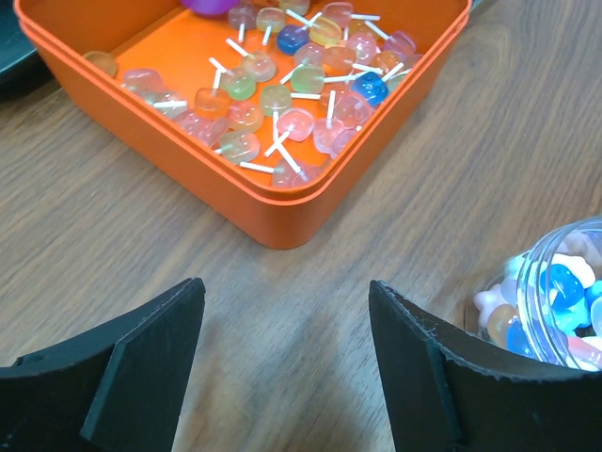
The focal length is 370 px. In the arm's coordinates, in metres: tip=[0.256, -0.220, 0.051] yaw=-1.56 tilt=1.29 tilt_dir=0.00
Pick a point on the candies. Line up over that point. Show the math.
Candies: at (283, 94)
Where the gripper would land: (286, 312)
Error right in the image ≈ -0.005 m
Error up in the image ≈ 0.137 m
Image right, in the arm's axes = (cos(yaw), sin(yaw)) = (cos(-1.56), sin(-1.56)) = (0.011, -1.000)
Image up, in the arm's axes = (-sin(yaw), cos(yaw)) = (1.000, 0.011)
Move = error right * image right + error up * image up = -0.005 * (0.011, -1.000) + 0.137 * (1.000, 0.011) = (0.137, 0.007) m
New position = tip + move = (0.256, -0.220) + (0.137, 0.007) = (0.393, -0.213) m
Length of the move = sqrt(0.137^2 + 0.007^2) = 0.137 m
Lined up before the move (within 0.02 m)? 0.137 >= 0.02, so no
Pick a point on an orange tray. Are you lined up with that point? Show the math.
Orange tray: at (236, 201)
Where the gripper would land: (286, 312)
Error right in the image ≈ -0.024 m
Error up in the image ≈ 0.040 m
Image right, in the arm's axes = (cos(yaw), sin(yaw)) = (cos(-1.56), sin(-1.56)) = (0.011, -1.000)
Image up, in the arm's axes = (-sin(yaw), cos(yaw)) = (1.000, 0.011)
Move = error right * image right + error up * image up = -0.024 * (0.011, -1.000) + 0.040 * (1.000, 0.011) = (0.040, 0.024) m
New position = tip + move = (0.256, -0.220) + (0.040, 0.024) = (0.296, -0.196) m
Length of the move = sqrt(0.040^2 + 0.024^2) = 0.047 m
Lined up (within 0.02 m)? 0.047 >= 0.02, so no
